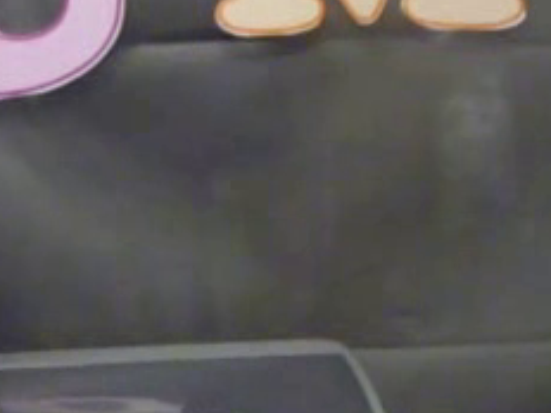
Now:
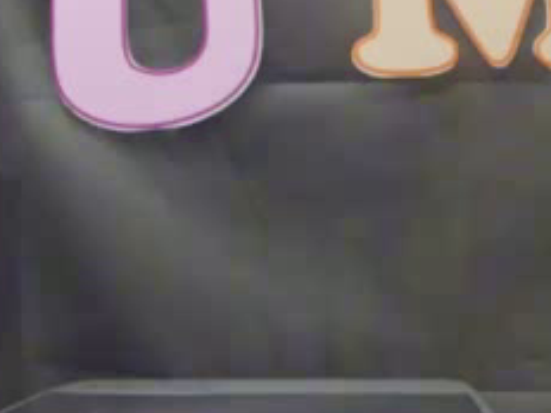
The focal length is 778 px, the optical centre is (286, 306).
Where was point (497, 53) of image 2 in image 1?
[364, 10]
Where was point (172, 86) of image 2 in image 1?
[32, 52]
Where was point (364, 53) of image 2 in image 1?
[228, 12]
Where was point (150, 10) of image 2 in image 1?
out of view
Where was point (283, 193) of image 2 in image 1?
[145, 158]
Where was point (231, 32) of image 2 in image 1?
out of view
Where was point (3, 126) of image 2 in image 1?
out of view
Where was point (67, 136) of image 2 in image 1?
out of view
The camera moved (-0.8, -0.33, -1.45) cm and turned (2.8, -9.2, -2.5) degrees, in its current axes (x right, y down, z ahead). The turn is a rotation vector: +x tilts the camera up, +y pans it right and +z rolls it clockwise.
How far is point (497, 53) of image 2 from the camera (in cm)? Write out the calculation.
Match in image 1: (364, 10)
Lens distortion: too large to triangulate
Depth by eye ≈ 75.7 cm
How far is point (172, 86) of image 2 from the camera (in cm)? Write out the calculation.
Match in image 1: (32, 52)
Lens distortion: too large to triangulate
Depth by eye ≈ 81.5 cm
